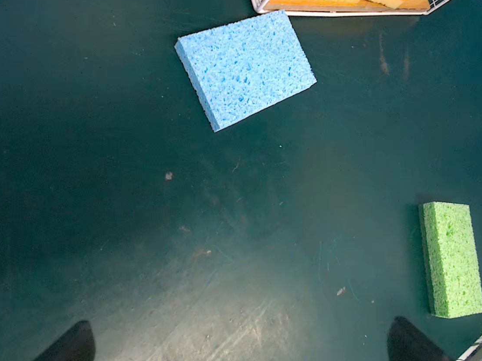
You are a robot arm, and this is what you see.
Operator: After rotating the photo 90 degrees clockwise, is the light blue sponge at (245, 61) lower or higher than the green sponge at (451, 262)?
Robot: higher
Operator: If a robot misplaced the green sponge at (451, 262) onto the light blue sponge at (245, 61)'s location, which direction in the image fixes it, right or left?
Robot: right
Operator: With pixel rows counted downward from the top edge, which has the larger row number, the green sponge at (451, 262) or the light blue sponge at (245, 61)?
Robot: the green sponge
